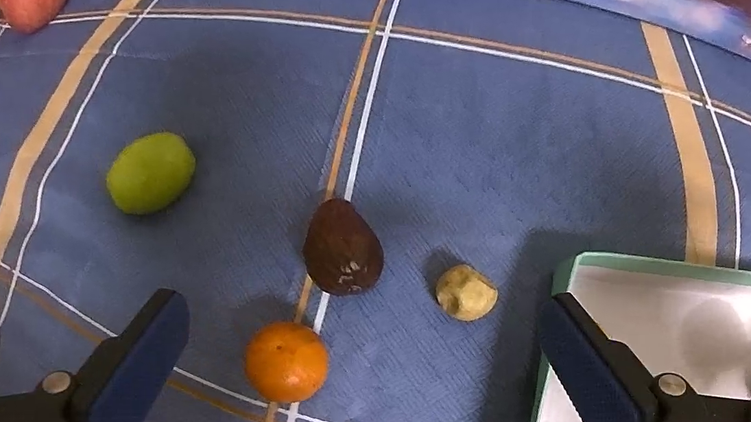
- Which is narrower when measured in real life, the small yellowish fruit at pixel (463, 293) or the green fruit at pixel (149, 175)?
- The small yellowish fruit
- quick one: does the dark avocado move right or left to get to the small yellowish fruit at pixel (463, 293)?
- Right
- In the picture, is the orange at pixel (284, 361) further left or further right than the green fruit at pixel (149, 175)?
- Right
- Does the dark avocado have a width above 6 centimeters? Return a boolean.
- False
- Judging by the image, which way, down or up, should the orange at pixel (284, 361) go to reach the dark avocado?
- Up
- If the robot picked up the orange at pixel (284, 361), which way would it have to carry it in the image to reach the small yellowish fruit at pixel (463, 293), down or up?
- Up
